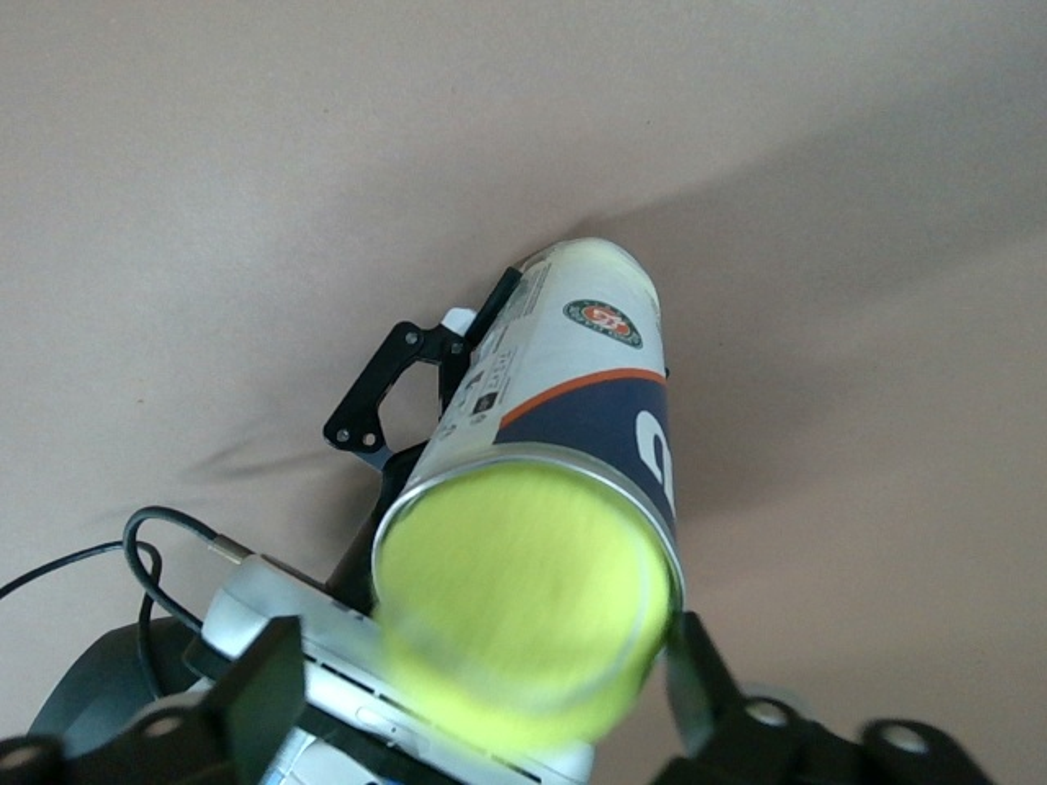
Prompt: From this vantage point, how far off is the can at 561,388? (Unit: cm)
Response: 16.6 centimetres

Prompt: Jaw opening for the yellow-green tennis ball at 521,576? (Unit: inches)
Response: 2.6 inches

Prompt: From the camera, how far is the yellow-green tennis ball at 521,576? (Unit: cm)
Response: 13.8 centimetres

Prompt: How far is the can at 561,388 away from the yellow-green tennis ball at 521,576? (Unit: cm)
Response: 5.1 centimetres

